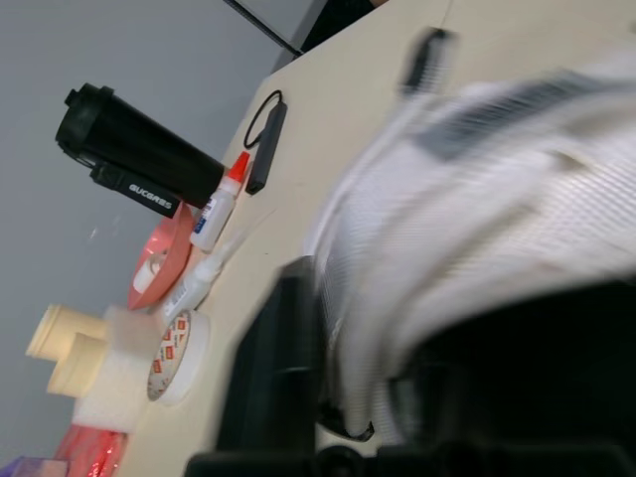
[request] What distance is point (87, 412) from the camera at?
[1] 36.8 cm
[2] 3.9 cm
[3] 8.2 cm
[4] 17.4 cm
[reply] [1]
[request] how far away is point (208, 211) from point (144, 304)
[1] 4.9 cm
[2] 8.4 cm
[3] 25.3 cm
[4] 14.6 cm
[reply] [4]
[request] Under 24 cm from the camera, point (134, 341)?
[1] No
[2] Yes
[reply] [1]
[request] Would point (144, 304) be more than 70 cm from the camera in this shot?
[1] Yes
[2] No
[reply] [2]
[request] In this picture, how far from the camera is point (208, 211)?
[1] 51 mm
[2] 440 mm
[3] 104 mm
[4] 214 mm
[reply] [2]
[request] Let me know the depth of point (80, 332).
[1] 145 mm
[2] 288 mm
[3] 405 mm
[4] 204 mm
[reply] [3]
